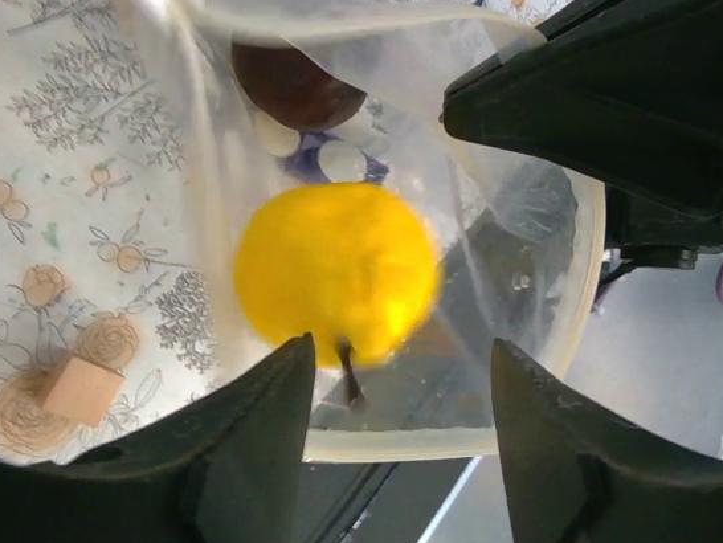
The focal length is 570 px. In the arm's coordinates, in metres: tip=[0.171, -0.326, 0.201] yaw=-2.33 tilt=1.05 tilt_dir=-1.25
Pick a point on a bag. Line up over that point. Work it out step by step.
Bag: at (220, 41)
Spot straight below the gripper: (366, 345)
Gap right in the picture ≈ 0.022 m, ignoring height (the point only appears left of the landing spot because of the viewpoint)
Gap up in the picture ≈ 0.144 m
Picture right, in the arm's axes = (cos(yaw), sin(yaw)) = (cos(-2.33), sin(-2.33)) = (-0.688, -0.725)
Picture up, in the arm's axes = (-sin(yaw), cos(yaw)) = (0.725, -0.688)
Move = gap right × picture right + gap up × picture up = 0.022 × (-0.688, -0.725) + 0.144 × (0.725, -0.688) = (0.089, -0.115) m
Target = tip + move = (0.171, -0.326) + (0.089, -0.115) = (0.260, -0.441) m
Distance to move = √(0.089² + (-0.115)²) = 0.145 m
Lined up before moving (within 0.02 m)? 0.145 ≥ 0.02, so no
